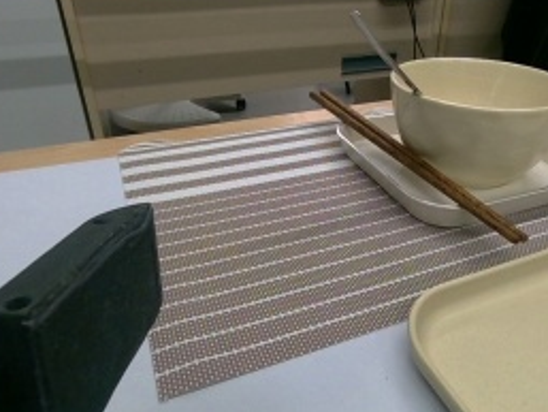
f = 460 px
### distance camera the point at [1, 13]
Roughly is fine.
I'd estimate 1145 mm.

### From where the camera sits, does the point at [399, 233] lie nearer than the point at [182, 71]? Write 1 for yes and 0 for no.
1

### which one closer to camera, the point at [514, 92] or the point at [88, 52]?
Going with the point at [514, 92].

